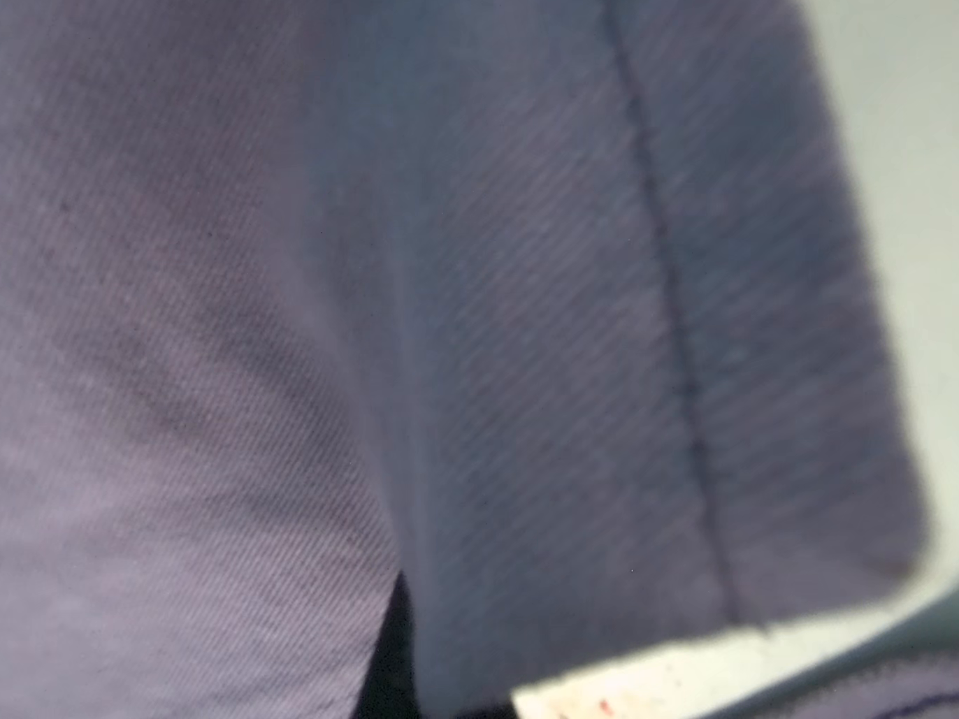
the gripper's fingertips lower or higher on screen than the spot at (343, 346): lower
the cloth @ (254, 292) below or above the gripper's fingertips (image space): above
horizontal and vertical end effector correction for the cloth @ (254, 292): 3cm to the left / 5cm up
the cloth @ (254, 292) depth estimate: 9cm
